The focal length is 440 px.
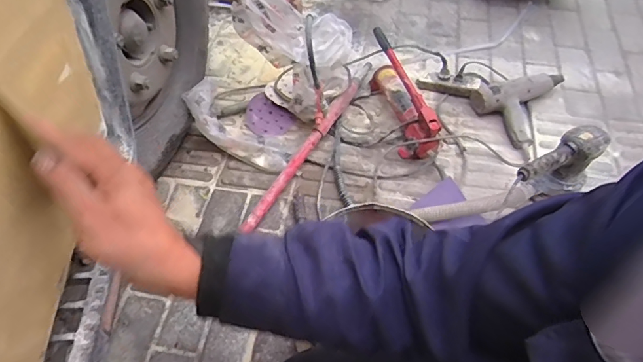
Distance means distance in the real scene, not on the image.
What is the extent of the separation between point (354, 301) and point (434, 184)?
751 millimetres

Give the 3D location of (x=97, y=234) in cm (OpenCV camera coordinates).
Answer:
(-18.0, 4.3, 35.5)

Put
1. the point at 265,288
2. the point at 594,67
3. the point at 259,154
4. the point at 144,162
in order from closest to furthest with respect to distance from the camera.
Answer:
the point at 265,288, the point at 144,162, the point at 259,154, the point at 594,67

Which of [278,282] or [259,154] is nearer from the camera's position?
[278,282]

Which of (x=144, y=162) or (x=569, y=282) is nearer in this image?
(x=569, y=282)

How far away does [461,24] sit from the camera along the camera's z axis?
141.8 centimetres

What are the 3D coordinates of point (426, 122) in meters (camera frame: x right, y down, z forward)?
(0.254, -0.143, 1.067)

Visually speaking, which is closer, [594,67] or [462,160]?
[462,160]

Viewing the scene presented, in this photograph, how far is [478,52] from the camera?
4.382 ft

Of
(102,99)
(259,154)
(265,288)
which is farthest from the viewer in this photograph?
(259,154)

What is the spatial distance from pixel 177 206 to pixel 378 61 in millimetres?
722

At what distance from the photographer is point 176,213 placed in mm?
1091

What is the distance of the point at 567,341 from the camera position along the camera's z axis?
0.27m

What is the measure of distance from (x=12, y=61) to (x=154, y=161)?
0.69 m

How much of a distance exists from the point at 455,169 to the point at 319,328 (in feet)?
2.68

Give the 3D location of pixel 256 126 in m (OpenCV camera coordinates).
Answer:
(-0.181, -0.153, 1.221)

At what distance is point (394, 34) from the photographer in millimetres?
1432

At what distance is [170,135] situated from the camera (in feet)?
3.60

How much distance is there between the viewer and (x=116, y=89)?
0.58m

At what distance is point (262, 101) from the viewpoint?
4.069 ft

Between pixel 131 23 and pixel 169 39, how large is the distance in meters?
0.15

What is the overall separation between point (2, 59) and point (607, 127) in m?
1.32

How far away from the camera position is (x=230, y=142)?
44.07 inches
